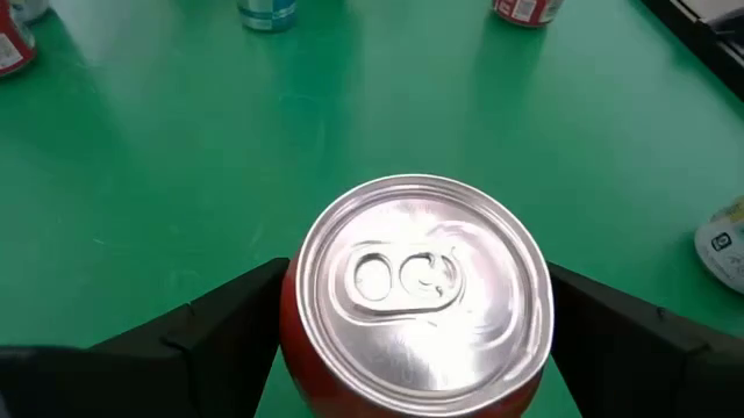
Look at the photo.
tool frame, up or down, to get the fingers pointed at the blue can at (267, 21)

Up.

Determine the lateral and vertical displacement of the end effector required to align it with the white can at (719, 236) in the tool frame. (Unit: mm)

187 mm right, then 33 mm down.

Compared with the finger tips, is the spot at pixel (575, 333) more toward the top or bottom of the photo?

Bottom.

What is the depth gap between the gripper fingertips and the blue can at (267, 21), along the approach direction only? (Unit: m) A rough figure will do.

0.27 m.

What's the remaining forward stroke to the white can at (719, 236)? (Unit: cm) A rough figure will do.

10 cm.

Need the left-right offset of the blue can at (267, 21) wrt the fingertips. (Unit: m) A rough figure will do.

0.11 m left.

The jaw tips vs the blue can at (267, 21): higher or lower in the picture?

Lower.

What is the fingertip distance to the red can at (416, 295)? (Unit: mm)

31 mm.

